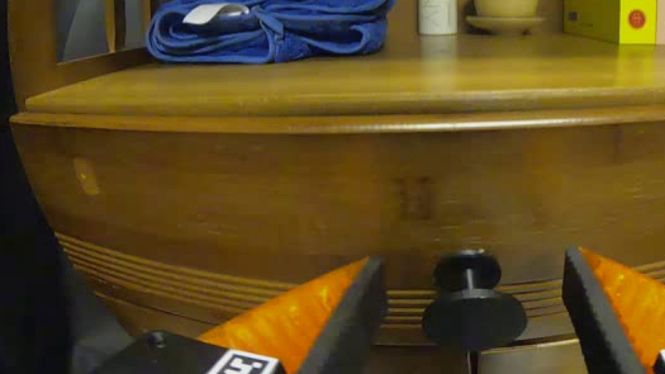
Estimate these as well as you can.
Prompt: hey which is further back, the glossy wood worktop at x=462, y=85 or pixel x=622, y=303
Response: the glossy wood worktop at x=462, y=85

Prompt: Pixel x=312, y=72 and pixel x=525, y=188: which of them is farther from the lens?
Response: pixel x=312, y=72

Prompt: Let me know how far beyond pixel x=398, y=161 the folded blue towel at x=274, y=13 sits along the viewing direction.
Response: 8.9 centimetres

Prompt: Quick one: pixel x=341, y=109 nearer the lens than pixel x=240, y=62?
Response: yes

Prompt: Compute the depth of pixel x=593, y=45 in camera coordinates.
Response: 27.9 centimetres

Prompt: How much distance lies between the folded blue towel at x=274, y=13 and pixel x=341, y=109, point to point?
Response: 13.6 centimetres

